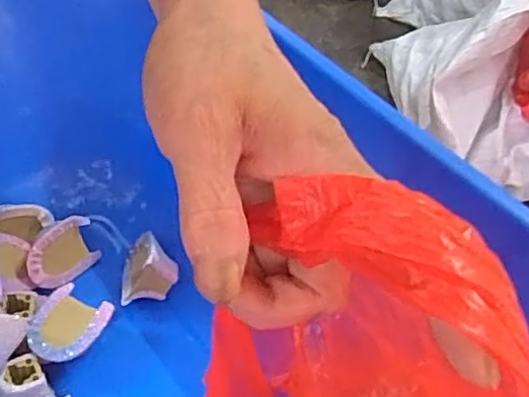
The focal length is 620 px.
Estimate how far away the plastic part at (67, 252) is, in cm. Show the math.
Edge pixels: (25, 265), (90, 223)
Physical span ≈ 5.6 cm
Apparent span = √((90 - 25)² + (265 - 223)²) = 77 px
Depth = focal length × physical span / apparent span = 620 × 5.6 / 77 = 45.1 cm
